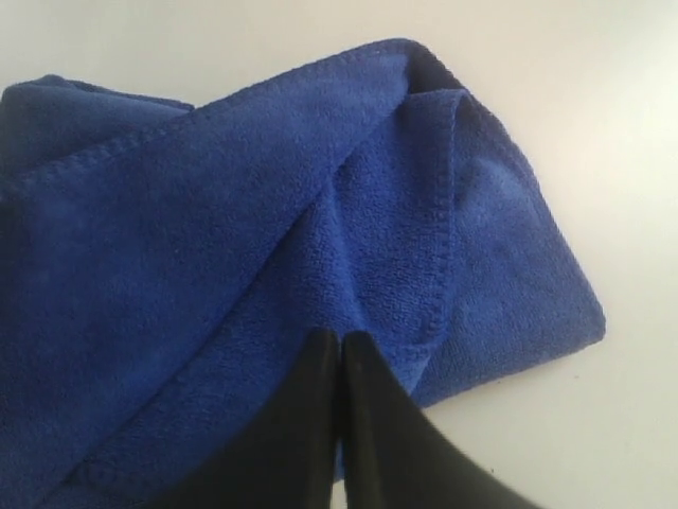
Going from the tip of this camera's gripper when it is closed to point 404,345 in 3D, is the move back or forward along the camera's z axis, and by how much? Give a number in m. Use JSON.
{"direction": "forward", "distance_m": 0.049}

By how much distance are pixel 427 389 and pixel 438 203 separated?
2.62 inches

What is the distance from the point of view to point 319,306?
6.49 inches

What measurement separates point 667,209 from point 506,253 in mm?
85

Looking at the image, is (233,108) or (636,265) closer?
(233,108)

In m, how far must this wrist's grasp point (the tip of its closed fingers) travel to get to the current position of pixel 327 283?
0.050

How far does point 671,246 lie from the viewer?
0.726 feet

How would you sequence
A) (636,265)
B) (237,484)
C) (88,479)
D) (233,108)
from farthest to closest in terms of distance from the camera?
(636,265) → (233,108) → (88,479) → (237,484)

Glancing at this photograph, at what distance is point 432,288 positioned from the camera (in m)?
0.180

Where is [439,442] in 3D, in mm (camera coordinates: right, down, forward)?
(14, 30, 75)

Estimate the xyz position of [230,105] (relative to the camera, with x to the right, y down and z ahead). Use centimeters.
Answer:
(-3.6, -4.3, 17.8)

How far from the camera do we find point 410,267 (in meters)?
0.182

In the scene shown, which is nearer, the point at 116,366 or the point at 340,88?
the point at 116,366

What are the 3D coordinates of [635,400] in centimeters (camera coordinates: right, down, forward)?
(11.3, 6.4, 20.1)

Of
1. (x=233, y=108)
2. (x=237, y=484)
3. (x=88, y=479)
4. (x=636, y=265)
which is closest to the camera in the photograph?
(x=237, y=484)

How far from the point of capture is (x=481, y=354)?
0.593 ft

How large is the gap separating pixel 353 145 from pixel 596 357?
0.412 feet

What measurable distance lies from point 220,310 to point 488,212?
10.7 cm

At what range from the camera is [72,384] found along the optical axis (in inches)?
6.00

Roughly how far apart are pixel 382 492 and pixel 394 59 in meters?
0.175

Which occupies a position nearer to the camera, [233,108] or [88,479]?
[88,479]

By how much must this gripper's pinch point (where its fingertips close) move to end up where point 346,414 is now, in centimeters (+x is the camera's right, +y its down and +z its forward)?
(0.2, 0.1, -2.6)

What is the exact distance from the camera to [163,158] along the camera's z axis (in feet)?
0.559

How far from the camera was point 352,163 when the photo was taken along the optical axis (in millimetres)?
193

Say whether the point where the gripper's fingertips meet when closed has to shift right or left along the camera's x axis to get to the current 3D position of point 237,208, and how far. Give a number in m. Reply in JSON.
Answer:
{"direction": "left", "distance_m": 0.032}

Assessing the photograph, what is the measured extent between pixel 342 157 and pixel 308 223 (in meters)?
0.028

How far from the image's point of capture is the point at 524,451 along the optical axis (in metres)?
0.193
